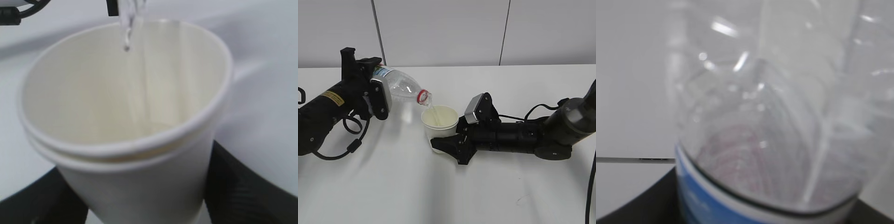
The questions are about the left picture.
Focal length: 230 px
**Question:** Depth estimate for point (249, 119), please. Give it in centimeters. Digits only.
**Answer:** 19.1

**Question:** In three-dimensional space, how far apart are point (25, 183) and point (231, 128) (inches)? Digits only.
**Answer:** 6.4

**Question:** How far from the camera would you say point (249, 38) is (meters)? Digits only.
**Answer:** 0.299

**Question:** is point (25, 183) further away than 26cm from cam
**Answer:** No.

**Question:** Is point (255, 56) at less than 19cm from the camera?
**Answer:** No.

